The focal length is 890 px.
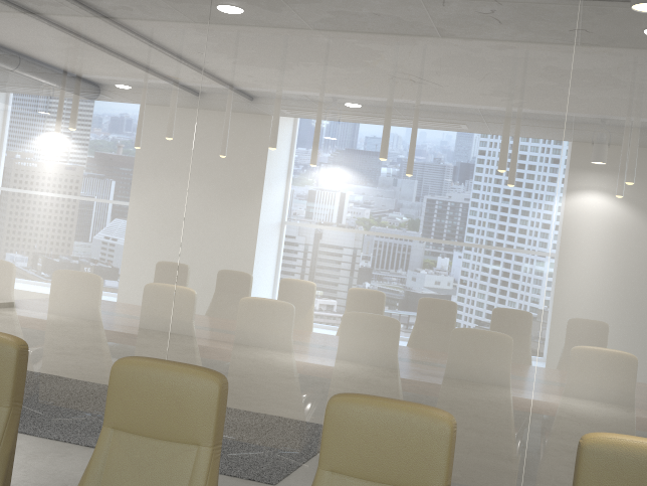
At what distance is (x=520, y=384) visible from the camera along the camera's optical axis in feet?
14.8

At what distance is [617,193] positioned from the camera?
4.41m

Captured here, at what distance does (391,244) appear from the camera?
15.4 feet

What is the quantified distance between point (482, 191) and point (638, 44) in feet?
3.43

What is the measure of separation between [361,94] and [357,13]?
44 cm

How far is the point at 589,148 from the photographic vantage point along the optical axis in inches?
175

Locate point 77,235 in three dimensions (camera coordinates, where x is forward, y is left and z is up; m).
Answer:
(5.18, 1.43, 0.04)

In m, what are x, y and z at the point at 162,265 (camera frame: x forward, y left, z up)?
(5.03, 0.91, -0.12)

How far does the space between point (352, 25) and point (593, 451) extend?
2.79 metres

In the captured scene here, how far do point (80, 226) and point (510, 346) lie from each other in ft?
8.28

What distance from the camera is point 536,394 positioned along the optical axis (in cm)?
448

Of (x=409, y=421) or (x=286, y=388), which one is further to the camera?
(x=286, y=388)

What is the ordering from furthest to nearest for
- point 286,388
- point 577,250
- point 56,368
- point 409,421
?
point 56,368 > point 286,388 > point 577,250 > point 409,421

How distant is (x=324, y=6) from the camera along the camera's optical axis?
4828 mm

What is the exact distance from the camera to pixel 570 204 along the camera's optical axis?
14.7ft

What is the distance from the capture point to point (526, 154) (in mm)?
4530

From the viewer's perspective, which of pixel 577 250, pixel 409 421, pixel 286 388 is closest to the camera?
pixel 409 421

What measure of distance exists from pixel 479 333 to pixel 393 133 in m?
1.14

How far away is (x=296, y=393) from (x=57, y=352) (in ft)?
4.80

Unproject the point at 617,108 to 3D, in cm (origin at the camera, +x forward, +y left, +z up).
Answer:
(442, -146, 67)

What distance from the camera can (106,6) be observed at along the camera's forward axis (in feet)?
17.0

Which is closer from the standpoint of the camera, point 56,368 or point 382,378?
point 382,378

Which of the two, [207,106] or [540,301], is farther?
[207,106]
